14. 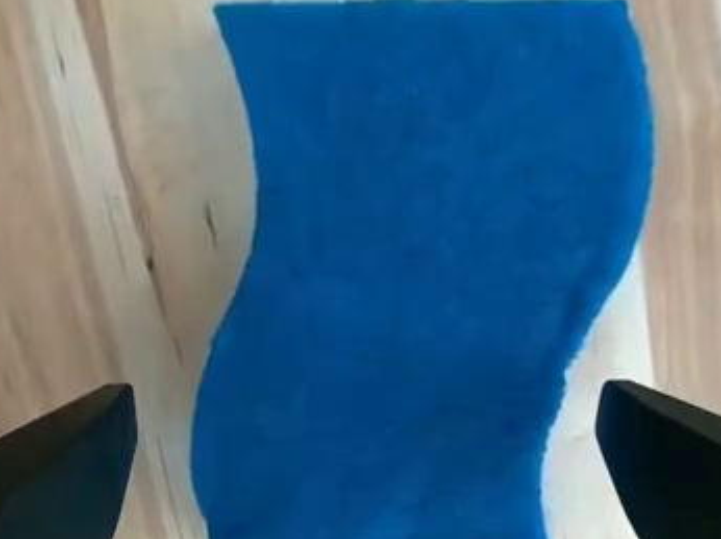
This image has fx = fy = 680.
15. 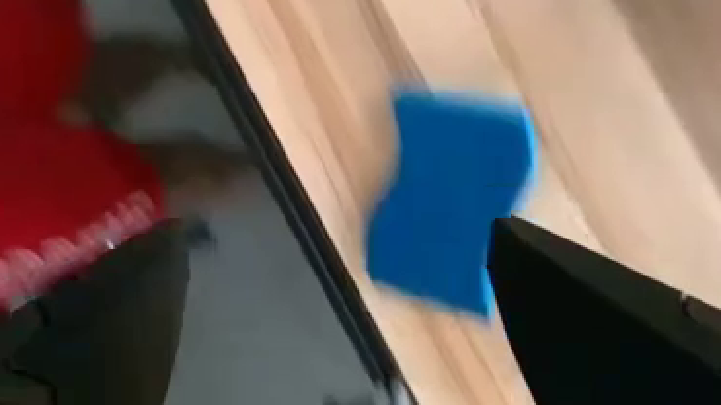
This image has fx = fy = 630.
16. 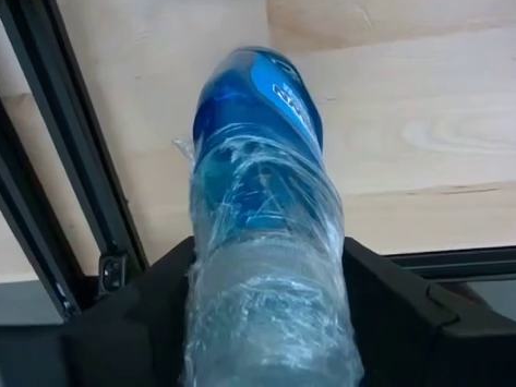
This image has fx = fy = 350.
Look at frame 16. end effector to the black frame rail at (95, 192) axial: 4.3in.
